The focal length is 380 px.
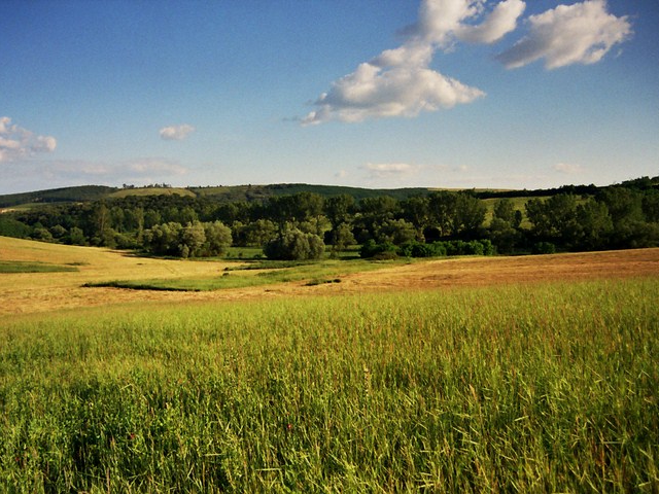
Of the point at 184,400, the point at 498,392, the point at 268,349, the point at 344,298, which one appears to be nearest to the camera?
the point at 498,392

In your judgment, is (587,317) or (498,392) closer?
(498,392)

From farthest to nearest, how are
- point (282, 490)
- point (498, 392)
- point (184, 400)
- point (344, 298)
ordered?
point (344, 298)
point (184, 400)
point (498, 392)
point (282, 490)

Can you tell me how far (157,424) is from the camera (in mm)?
4341

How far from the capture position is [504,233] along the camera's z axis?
70688 mm

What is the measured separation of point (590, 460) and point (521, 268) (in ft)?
114

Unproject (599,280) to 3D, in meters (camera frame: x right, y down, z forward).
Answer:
(11.72, 1.47, 16.97)

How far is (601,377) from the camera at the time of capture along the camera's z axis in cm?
423

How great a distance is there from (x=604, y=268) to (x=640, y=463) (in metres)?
29.0

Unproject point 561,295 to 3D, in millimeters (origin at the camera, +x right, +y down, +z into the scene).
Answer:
(7014, 1488, 11794)

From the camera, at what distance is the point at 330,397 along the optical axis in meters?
4.37

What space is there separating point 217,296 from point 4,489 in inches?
1099

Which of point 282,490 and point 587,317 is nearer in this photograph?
point 282,490

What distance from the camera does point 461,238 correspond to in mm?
80144

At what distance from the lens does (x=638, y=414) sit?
3.27 m

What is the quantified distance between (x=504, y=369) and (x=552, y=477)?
8.65ft

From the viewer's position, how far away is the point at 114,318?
16643mm

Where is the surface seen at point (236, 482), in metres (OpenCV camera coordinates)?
(-0.77, 1.94, 3.15)

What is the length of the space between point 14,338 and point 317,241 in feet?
193

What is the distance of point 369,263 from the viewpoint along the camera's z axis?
5572 cm

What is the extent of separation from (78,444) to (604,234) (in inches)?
2743

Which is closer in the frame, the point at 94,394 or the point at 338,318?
the point at 94,394

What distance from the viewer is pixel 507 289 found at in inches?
611
